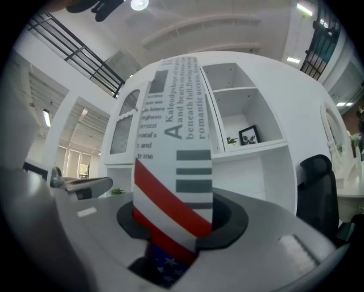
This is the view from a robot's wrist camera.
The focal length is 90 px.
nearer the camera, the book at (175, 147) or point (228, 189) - The book at (175, 147)
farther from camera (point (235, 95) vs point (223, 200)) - Point (235, 95)
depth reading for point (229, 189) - 441mm
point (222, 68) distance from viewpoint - 473mm
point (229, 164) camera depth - 482mm
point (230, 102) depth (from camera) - 439mm
